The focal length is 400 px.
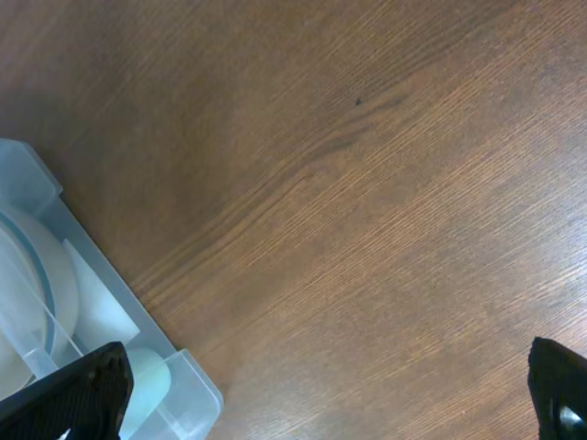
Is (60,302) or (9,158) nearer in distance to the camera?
(60,302)

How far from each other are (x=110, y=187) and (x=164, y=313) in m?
0.136

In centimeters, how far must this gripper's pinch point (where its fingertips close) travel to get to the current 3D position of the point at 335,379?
28.9

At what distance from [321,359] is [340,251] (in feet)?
0.342

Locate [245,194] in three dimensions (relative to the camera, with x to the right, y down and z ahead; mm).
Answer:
(-42, -22, 360)

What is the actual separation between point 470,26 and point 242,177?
0.717 feet

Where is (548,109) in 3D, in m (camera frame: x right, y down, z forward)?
(0.187, -0.081, 0.276)

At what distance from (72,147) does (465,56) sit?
373 mm

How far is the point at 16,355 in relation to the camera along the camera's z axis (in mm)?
435

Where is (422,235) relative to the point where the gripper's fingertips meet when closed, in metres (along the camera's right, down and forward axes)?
(0.099, -0.022, 0.223)

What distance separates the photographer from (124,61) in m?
0.378

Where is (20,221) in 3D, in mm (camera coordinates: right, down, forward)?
(-252, 2, 382)

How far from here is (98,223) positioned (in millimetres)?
415

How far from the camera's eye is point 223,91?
35.2 centimetres

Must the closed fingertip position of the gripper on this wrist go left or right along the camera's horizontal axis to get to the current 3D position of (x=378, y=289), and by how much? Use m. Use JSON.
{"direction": "right", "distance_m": 0.067}

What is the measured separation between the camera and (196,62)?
35.6cm

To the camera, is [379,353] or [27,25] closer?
[379,353]

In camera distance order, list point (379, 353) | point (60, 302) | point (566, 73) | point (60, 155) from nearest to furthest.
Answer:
point (566, 73) → point (379, 353) → point (60, 302) → point (60, 155)

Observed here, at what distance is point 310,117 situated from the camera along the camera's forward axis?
33.2 cm

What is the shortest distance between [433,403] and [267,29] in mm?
349

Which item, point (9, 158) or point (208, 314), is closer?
point (208, 314)

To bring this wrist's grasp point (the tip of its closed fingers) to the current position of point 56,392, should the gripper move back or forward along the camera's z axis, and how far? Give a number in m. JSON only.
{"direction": "back", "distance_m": 0.021}

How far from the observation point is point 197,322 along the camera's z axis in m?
0.396

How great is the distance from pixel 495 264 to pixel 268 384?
0.769ft

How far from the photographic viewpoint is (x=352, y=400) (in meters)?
0.358

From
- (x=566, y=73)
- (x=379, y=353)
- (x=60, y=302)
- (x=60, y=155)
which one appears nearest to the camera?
(x=566, y=73)

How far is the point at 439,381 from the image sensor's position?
33.0 cm
